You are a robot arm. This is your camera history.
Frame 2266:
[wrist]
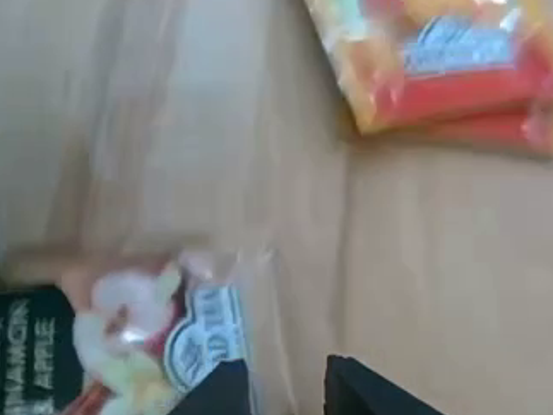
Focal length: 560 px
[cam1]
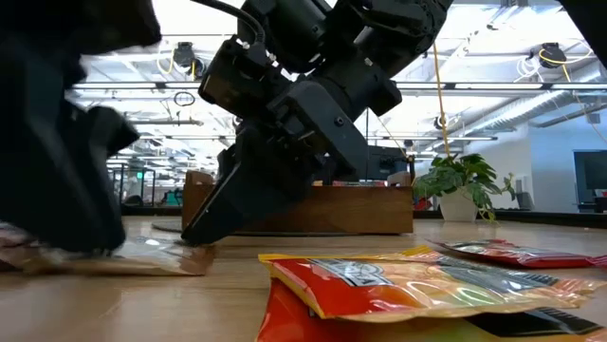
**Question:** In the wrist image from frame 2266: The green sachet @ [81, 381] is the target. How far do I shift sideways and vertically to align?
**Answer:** Left: 4.1 cm, down: 0.3 cm.

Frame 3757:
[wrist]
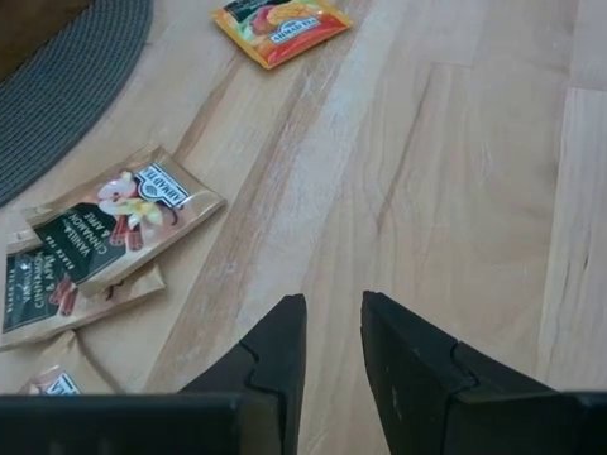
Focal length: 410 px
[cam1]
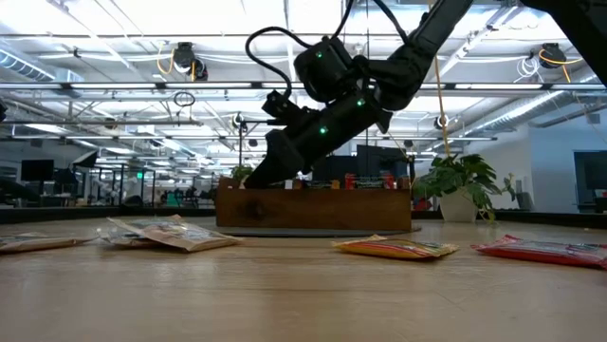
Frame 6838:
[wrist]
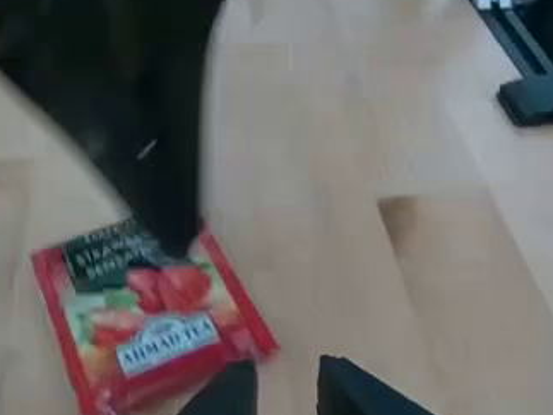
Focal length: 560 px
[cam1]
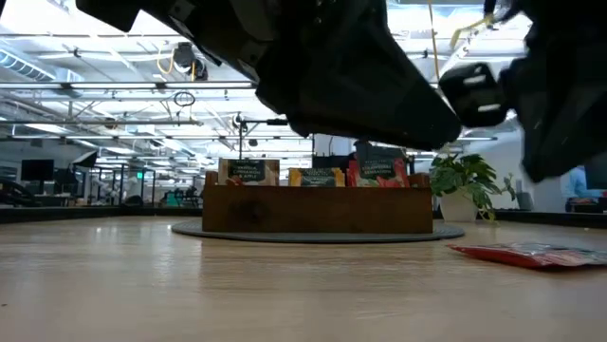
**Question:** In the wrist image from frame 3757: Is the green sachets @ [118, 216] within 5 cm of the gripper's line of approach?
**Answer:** No.

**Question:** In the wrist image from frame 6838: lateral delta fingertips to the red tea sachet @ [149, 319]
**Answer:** Left: 3.9 cm.

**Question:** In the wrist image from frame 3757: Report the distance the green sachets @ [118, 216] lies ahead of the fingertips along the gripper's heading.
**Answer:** Around 8.6 cm.

